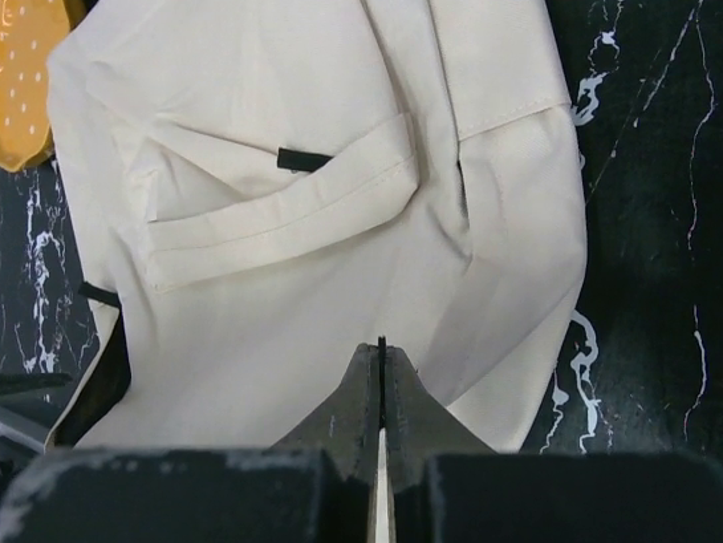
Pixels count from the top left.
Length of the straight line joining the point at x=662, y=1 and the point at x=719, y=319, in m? 0.128 m
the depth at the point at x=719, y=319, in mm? 193 mm
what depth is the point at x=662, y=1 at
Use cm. 20.0 cm
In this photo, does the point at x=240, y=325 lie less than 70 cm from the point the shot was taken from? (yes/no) Yes
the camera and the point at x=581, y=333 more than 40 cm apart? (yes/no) No
